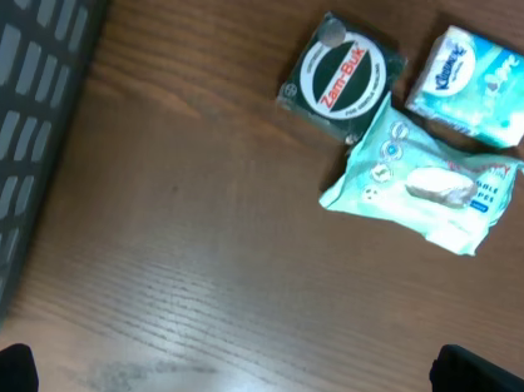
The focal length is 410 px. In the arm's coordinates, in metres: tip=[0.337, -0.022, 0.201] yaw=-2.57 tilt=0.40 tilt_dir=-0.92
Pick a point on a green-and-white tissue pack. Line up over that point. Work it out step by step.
Green-and-white tissue pack: pixel (479, 82)
Spot straight below the gripper: (238, 254)
Error right in the image ≈ 0.154 m
Error up in the image ≈ 0.117 m
Image right, in the arm's axes = (cos(yaw), sin(yaw)) = (cos(-2.57), sin(-2.57)) = (-0.841, -0.541)
Image up, in the arm's axes = (-sin(yaw), cos(yaw)) = (0.541, -0.841)
Move = error right * image right + error up * image up = 0.154 * (-0.841, -0.541) + 0.117 * (0.541, -0.841) = (-0.066, -0.182) m
Goal = tip + move = (0.337, -0.022) + (-0.066, -0.182) = (0.271, -0.204) m
Distance to move = sqrt((-0.066)^2 + (-0.182)^2) = 0.194 m
Already lined up (within 0.02 m)? 0.194 >= 0.02, so no
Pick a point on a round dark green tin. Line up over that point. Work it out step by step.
Round dark green tin: pixel (342, 77)
Spot straight below the gripper: (238, 254)
Error right in the image ≈ 0.068 m
Error up in the image ≈ 0.122 m
Image right, in the arm's axes = (cos(yaw), sin(yaw)) = (cos(-2.57), sin(-2.57)) = (-0.841, -0.541)
Image up, in the arm's axes = (-sin(yaw), cos(yaw)) = (0.541, -0.841)
Move = error right * image right + error up * image up = 0.068 * (-0.841, -0.541) + 0.122 * (0.541, -0.841) = (0.009, -0.139) m
Goal = tip + move = (0.337, -0.022) + (0.009, -0.139) = (0.346, -0.161) m
Distance to move = sqrt(0.009^2 + (-0.139)^2) = 0.139 m
Already lined up (within 0.02 m)? 0.139 >= 0.02, so no
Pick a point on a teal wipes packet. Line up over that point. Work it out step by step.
Teal wipes packet: pixel (428, 188)
Spot straight below the gripper: (238, 254)
Error right in the image ≈ 0.127 m
Error up in the image ≈ 0.049 m
Image right, in the arm's axes = (cos(yaw), sin(yaw)) = (cos(-2.57), sin(-2.57)) = (-0.841, -0.541)
Image up, in the arm's axes = (-sin(yaw), cos(yaw)) = (0.541, -0.841)
Move = error right * image right + error up * image up = 0.127 * (-0.841, -0.541) + 0.049 * (0.541, -0.841) = (-0.080, -0.110) m
Goal = tip + move = (0.337, -0.022) + (-0.080, -0.110) = (0.257, -0.132) m
Distance to move = sqrt((-0.080)^2 + (-0.110)^2) = 0.136 m
Already lined up (within 0.02 m)? 0.136 >= 0.02, so no
